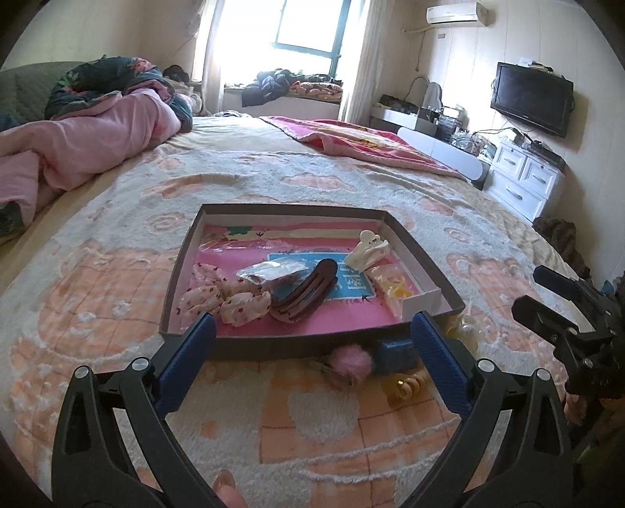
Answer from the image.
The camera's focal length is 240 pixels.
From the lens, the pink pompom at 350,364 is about 16.7 cm away.
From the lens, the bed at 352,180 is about 61.0 cm away.
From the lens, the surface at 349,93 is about 240.6 cm away.
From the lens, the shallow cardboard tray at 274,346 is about 17.6 cm away.
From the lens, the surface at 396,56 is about 221.1 cm away.
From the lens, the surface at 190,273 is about 24.9 cm away.
